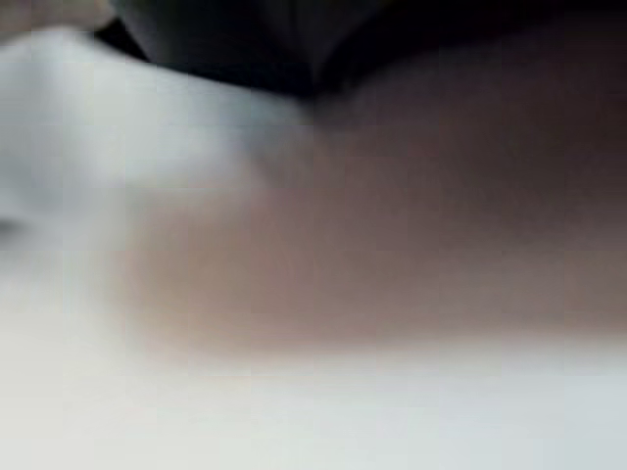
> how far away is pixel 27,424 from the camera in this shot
Pixel 27,424 sits about 3 inches away.
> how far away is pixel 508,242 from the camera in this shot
Pixel 508,242 sits about 3 inches away.
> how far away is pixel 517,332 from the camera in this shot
Pixel 517,332 sits about 3 inches away.
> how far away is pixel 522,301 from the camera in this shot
Pixel 522,301 sits about 3 inches away.
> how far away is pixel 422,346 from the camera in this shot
Pixel 422,346 sits about 3 inches away.
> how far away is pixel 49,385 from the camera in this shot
Pixel 49,385 sits about 3 inches away.
